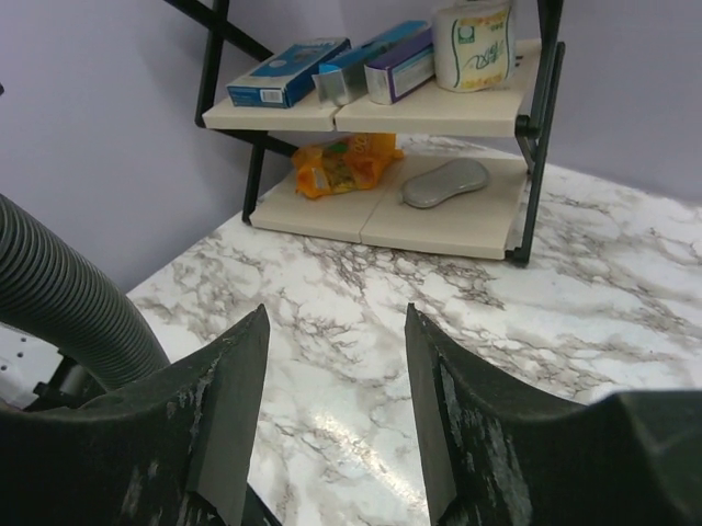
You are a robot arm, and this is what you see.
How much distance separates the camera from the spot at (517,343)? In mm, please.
545 mm

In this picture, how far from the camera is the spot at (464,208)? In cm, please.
69.8 cm

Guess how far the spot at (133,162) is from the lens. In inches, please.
28.5 in

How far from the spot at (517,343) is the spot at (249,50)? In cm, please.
63.6 cm

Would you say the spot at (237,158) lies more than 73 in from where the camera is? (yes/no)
No

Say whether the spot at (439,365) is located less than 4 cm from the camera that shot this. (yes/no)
No

